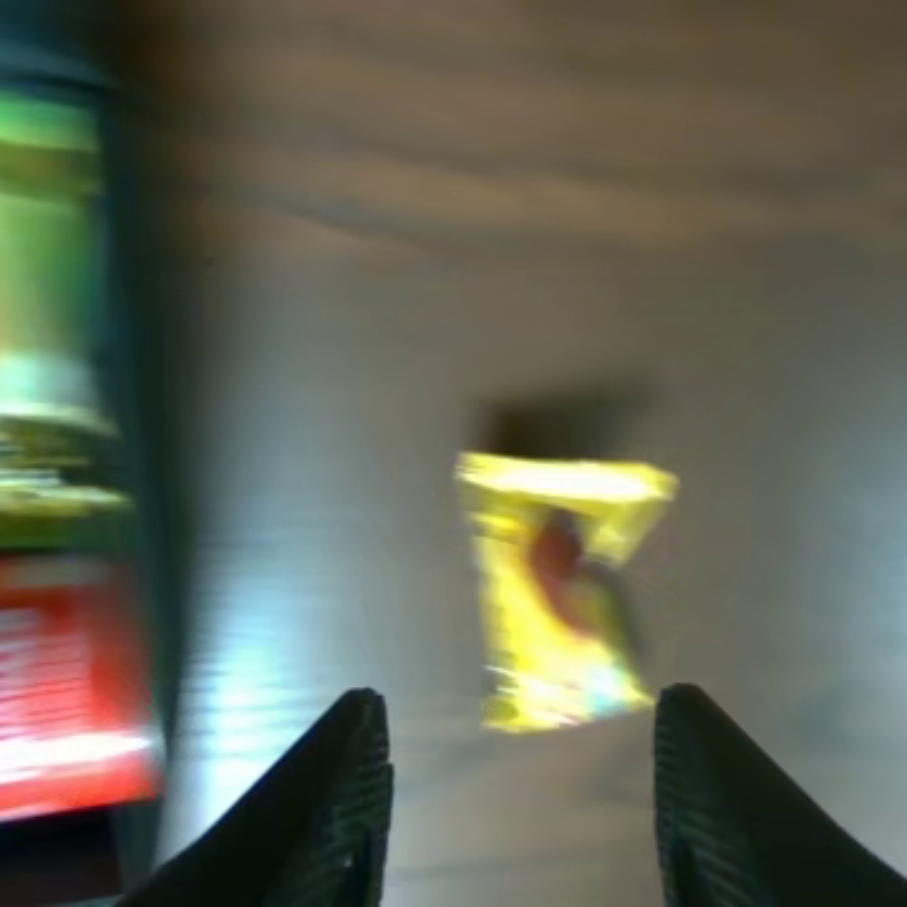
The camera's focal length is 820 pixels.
- Check the distance from my fingertips to the yellow packet at <560, 512>. I need it in centimetres. Number only.
= 14.7
